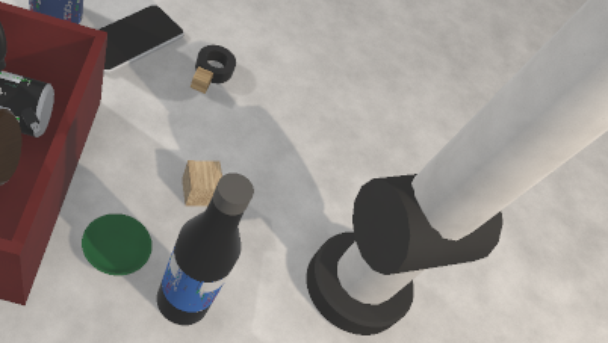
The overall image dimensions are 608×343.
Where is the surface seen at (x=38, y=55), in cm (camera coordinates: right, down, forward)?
(-32.0, -14.3, 70.2)

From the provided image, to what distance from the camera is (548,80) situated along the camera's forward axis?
17.73 inches

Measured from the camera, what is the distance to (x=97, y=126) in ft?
2.47

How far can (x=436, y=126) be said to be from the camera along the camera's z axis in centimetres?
96.2

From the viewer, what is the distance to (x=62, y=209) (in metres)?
0.67

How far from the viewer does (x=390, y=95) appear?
96.7 cm

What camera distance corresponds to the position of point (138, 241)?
0.68 metres

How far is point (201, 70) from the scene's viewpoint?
32.96 inches

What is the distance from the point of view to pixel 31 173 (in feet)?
2.22

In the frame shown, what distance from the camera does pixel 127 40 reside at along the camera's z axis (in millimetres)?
843
